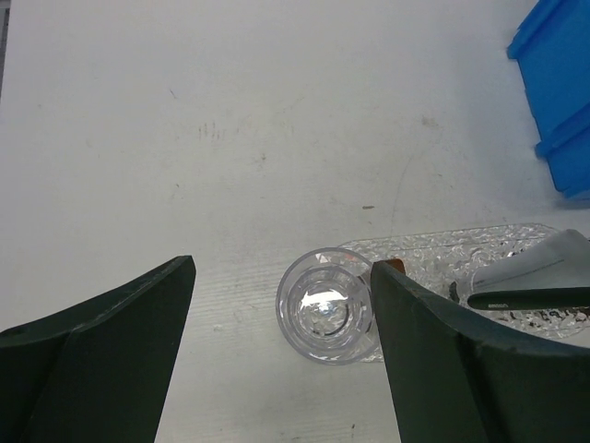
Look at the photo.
[request] Quick one: depth of pixel 53,269? Report lengths in centimetres.
[reply] 35.2cm
[request] Quick one: depth of pixel 245,208? Report lengths in centimetres.
[reply] 37.7cm
[request] Quick one: depth of pixel 497,348? Report lengths in centimetres.
[reply] 6.2cm
[request] Quick one: depth of pixel 137,330? Report lengths in centimetres.
[reply] 9.9cm
[request] Quick one: depth of pixel 262,278? Report lengths in centimetres.
[reply] 35.7cm
